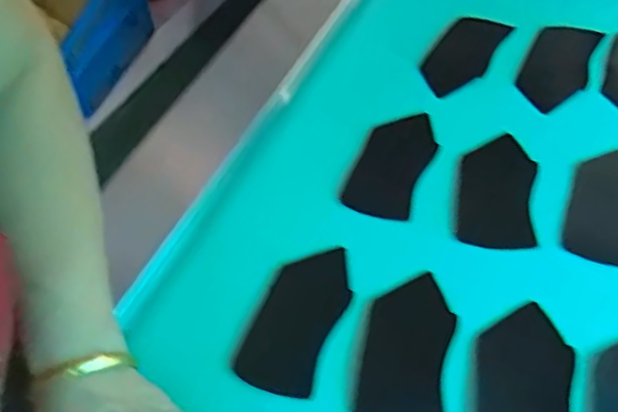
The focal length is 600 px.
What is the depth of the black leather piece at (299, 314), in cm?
47.4
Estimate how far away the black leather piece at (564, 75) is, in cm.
62.1
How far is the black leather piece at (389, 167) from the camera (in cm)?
55.5
